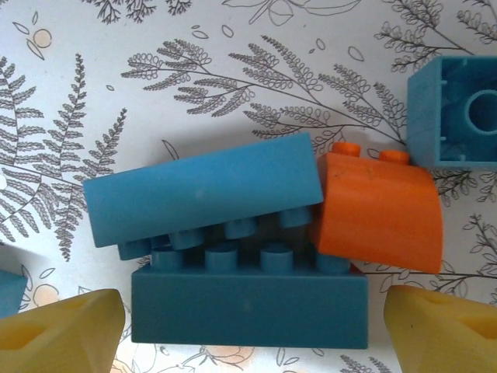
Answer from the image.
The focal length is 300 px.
(1) Which side should the orange lego at (378, 215) be moved toward, right or left in this photo, to come in line with the gripper?
Solution: left
(2) To get to the long blue lego at (230, 186) in this view, which way must the light blue lego at (453, 92) slide, left or right?
Solution: left
(3) If you start at the long blue lego at (230, 186) and move toward the light blue lego at (453, 92) in the picture, do you go down or up?
Solution: up
